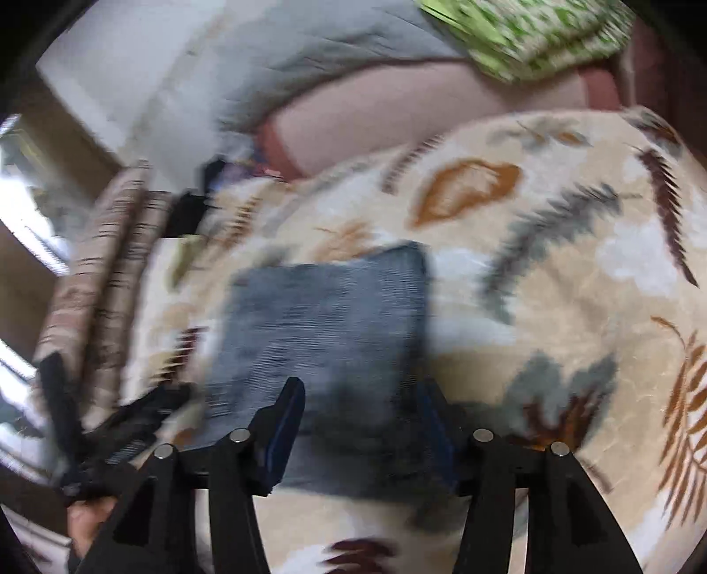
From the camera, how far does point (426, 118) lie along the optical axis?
38.0 cm

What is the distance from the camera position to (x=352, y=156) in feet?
1.569

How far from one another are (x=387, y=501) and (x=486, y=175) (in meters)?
0.331

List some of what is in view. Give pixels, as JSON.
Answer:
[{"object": "jeans", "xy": [327, 318]}]

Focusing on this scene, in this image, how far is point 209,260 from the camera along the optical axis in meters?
0.469

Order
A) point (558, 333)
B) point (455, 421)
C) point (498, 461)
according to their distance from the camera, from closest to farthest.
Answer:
point (498, 461), point (455, 421), point (558, 333)

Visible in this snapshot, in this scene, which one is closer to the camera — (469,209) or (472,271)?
(472,271)

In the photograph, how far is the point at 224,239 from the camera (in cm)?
49.1

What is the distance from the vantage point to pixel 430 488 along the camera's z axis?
13.9cm

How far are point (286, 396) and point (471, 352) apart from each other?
0.431ft

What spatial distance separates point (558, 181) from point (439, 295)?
189mm

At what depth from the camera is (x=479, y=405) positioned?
157 millimetres

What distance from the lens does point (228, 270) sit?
0.447 m

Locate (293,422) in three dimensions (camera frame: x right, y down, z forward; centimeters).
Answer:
(-2.5, 4.3, 9.8)

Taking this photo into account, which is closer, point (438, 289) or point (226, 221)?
point (438, 289)

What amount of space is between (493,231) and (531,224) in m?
0.038

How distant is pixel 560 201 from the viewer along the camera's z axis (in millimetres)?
192

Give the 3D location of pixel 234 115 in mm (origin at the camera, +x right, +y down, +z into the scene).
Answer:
(-276, -435, 445)
